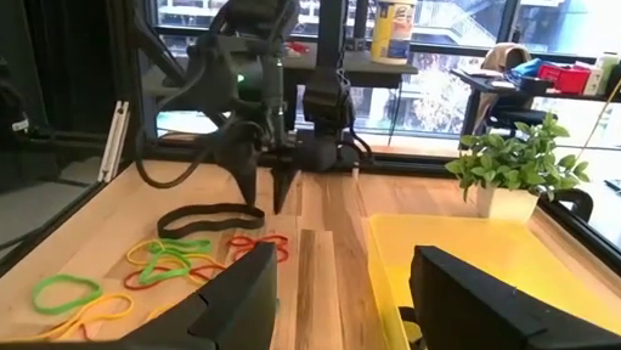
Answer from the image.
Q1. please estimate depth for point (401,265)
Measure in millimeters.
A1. 477 mm

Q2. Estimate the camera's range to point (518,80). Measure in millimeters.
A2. 2380 mm

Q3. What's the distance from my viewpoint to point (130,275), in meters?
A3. 0.425 m

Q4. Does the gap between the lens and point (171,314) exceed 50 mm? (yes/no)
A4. Yes

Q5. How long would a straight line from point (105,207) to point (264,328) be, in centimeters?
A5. 55.6 cm

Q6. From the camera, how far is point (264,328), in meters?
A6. 0.087 m

